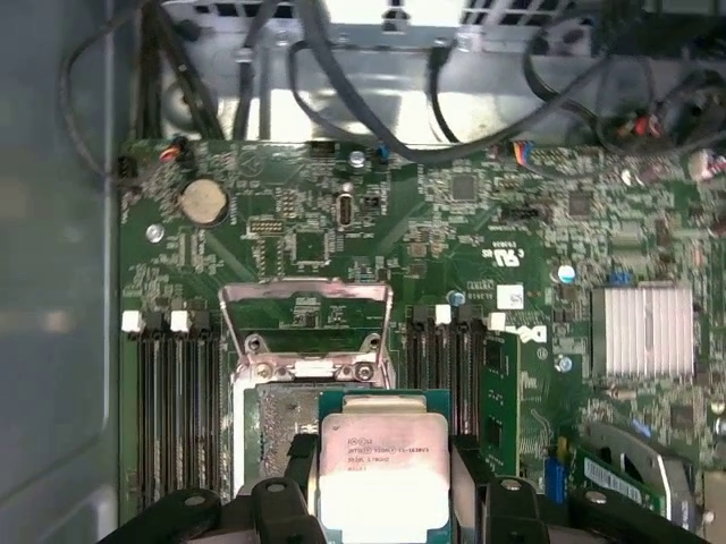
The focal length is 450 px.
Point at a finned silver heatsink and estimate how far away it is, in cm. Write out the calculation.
Location: (641, 323)
Edge pixels: (592, 331), (692, 331)
Size in pixels = 692 − 592 = 100 px
Real size ≈ 4.9 cm
Distance from the camera = focal length × real size ÷ size in pixels = 450 × 4.9 ÷ 100 = 22.1 cm
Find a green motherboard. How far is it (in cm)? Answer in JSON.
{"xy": [515, 271], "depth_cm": 21.8}
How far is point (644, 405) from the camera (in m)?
0.22
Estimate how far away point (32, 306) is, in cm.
15.2
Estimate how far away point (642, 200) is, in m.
0.22
